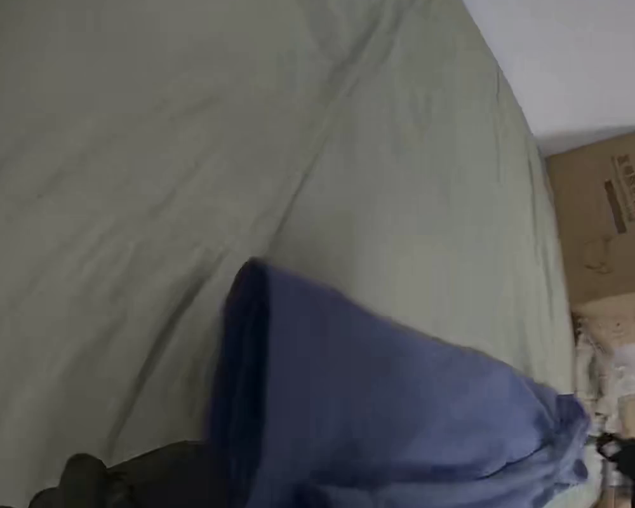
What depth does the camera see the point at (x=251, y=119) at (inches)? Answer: About 6.7 in.
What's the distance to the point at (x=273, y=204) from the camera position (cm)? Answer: About 17.0 cm.
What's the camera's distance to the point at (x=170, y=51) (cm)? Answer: About 14.4 cm.
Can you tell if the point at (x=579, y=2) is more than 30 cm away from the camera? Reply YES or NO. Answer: YES.
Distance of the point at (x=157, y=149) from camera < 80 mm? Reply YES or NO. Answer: NO.
